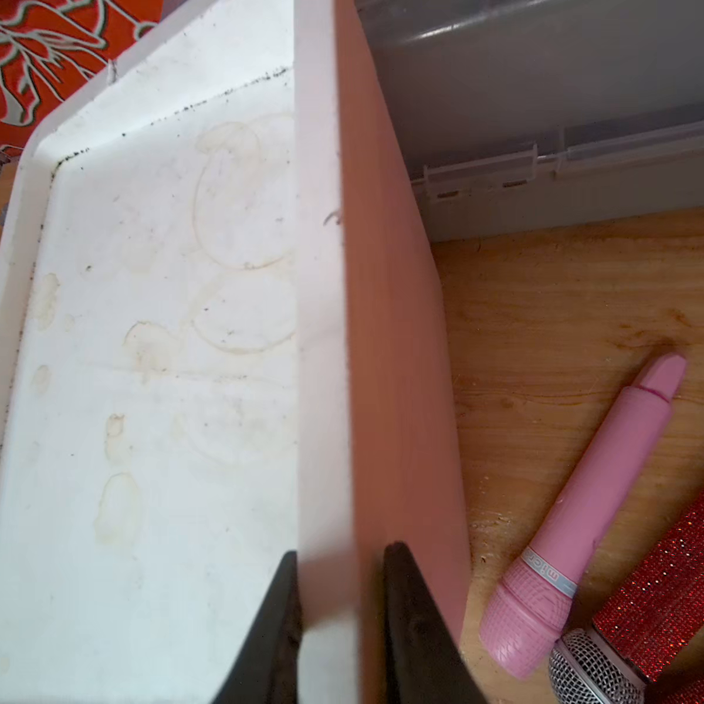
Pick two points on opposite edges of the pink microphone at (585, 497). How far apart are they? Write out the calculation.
Actual size ~ 22.6 cm
Edge pixels: (501, 664), (655, 359)
Size in pixels = sqrt((655 - 501)**2 + (664 - 359)**2) = 342 px
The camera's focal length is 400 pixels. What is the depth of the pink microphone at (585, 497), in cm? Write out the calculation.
Depth = focal length * actual size / size in pixels = 400 * 22.6 / 342 = 26.4 cm
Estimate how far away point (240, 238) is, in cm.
15.1
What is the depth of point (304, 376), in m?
0.091
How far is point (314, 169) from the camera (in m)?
0.104
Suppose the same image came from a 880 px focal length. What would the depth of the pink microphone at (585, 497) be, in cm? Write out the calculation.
Depth = focal length * actual size / size in pixels = 880 * 22.6 / 342 = 58.2 cm
